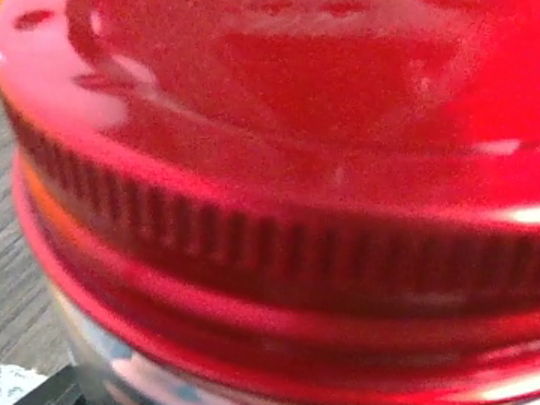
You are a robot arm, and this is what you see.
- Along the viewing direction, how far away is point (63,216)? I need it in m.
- 0.048 metres
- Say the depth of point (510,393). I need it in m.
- 0.047 metres
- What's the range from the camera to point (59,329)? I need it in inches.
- 6.5 inches
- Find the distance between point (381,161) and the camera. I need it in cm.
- 4.2 centimetres
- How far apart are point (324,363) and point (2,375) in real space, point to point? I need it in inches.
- 5.2 inches
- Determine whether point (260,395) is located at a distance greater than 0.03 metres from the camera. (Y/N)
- Y
